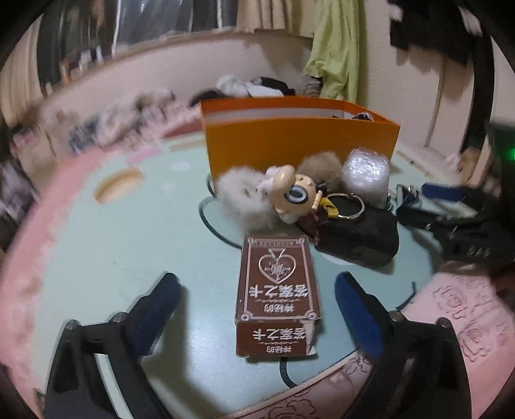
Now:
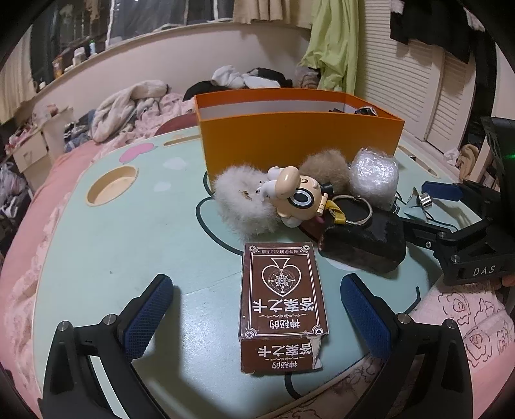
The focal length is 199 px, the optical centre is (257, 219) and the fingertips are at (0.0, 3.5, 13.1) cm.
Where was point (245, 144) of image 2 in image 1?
[246, 148]
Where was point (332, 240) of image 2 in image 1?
[327, 236]
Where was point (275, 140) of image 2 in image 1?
[275, 145]
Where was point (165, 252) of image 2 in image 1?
[170, 248]
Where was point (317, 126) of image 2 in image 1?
[314, 132]
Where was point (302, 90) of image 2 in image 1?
[303, 98]
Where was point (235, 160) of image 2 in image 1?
[238, 162]
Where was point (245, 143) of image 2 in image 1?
[246, 148]
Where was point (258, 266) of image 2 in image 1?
[256, 256]
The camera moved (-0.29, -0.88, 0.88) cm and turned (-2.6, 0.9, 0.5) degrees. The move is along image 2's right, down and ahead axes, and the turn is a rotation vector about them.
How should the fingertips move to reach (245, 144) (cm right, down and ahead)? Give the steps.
Match in image 1: (246, 148)
Lens distortion: small
Corrected for the turn = (246, 148) rotated by (2.6, -0.9, -0.5) degrees = (242, 138)
Shift in y = 138 - 144 = -6 px, too small to triangulate
Estimated depth: about 14.1 cm
Right of the camera: about -0.9 cm
Down from the camera: about -5.6 cm
From the fingertips = (right, down, depth) - fingertips = (-0.9, -5.6, 14.1) - (0.0, 3.5, 13.1) = (-0.9, -9.1, 1.0) cm
Would the fingertips close on that exact spot? no
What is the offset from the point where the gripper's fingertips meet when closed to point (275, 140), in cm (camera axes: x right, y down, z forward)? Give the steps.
Match in image 1: (275, 145)
Lens distortion: small
Corrected for the turn = (275, 145) rotated by (2.6, -0.9, -0.5) degrees = (271, 134)
Shift in y = 134 - 140 = -6 px, too small to triangulate
Estimated depth: about 14.5 cm
Right of the camera: about 1.4 cm
Down from the camera: about -6.0 cm
From the fingertips = (right, down, depth) - fingertips = (1.4, -6.0, 14.5) - (0.0, 3.5, 13.1) = (1.4, -9.5, 1.4) cm
Would the fingertips close on that exact spot? no
